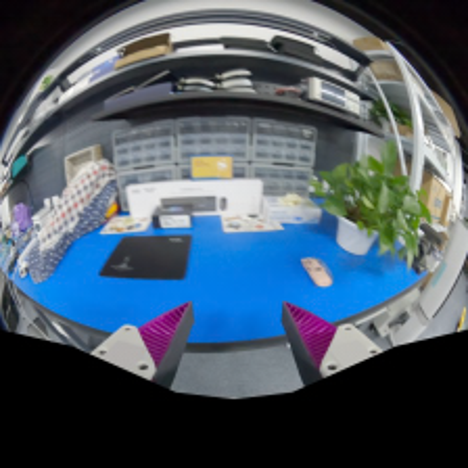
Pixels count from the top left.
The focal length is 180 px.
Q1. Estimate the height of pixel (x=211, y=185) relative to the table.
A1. 0.126 m

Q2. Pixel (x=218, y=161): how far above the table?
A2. 0.214 m

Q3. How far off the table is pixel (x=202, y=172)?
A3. 0.175 m

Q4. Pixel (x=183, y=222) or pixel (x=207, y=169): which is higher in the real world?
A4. Pixel (x=207, y=169)

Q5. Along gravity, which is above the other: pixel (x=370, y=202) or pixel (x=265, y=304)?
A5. Pixel (x=370, y=202)

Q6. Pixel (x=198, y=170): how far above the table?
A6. 0.183 m

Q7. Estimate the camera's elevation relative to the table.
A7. 0.303 m

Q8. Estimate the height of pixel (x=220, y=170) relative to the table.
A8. 0.180 m

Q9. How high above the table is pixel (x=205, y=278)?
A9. 0.000 m

